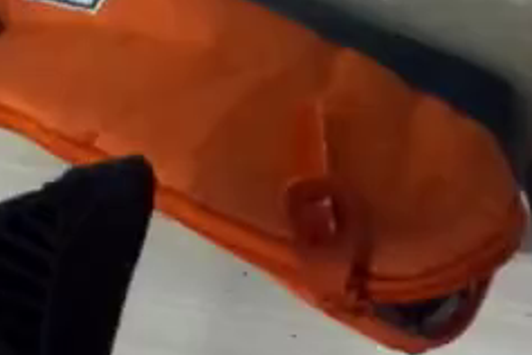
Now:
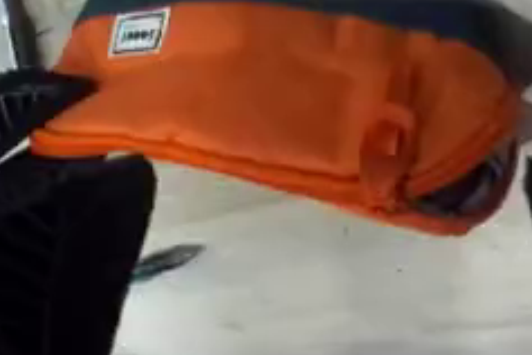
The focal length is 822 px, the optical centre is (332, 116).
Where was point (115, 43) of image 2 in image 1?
out of view
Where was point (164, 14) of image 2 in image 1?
out of view
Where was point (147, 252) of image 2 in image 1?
out of view
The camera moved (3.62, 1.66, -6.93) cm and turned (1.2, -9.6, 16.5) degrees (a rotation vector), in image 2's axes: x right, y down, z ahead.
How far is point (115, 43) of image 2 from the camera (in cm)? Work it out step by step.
Match in image 1: out of view, so can't triangulate
Depth ≈ 37.4 cm
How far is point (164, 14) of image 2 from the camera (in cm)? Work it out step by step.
Match in image 1: out of view, so can't triangulate
Depth ≈ 36.0 cm
